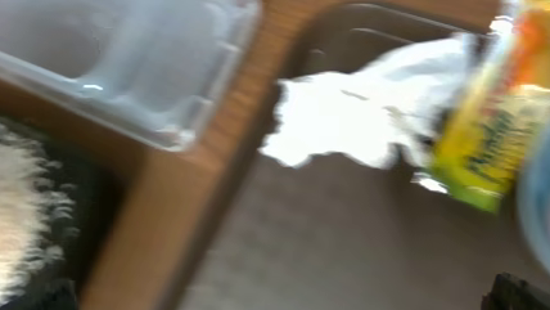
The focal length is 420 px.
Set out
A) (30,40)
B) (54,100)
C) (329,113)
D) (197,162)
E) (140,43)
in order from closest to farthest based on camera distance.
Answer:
(140,43) < (329,113) < (197,162) < (54,100) < (30,40)

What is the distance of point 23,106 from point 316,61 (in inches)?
9.99

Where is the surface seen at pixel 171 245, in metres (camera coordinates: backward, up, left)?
(-0.289, -0.063, 0.072)

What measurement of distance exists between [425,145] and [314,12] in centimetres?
13.6

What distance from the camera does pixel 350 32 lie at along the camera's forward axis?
0.970 ft

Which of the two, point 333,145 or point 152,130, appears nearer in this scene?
point 333,145

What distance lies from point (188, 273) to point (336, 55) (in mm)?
181

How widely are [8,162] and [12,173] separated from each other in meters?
0.011

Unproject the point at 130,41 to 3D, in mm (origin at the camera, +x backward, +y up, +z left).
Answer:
(-225, 61, 78)

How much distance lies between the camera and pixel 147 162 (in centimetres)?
31.2

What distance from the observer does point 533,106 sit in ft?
0.792

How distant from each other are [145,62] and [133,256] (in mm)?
137

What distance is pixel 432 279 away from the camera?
0.791 ft

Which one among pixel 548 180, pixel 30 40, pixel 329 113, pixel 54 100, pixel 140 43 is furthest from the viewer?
pixel 30 40

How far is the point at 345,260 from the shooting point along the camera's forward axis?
0.256m

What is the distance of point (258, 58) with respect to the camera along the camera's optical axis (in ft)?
1.027

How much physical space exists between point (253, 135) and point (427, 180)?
119 mm

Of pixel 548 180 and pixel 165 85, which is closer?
pixel 548 180

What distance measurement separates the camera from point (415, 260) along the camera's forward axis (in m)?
0.246

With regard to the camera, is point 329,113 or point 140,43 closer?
point 140,43

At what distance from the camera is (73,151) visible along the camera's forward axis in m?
0.324

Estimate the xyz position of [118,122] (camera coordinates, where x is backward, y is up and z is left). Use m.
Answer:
(-0.321, 0.025, 0.120)

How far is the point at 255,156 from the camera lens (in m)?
0.288
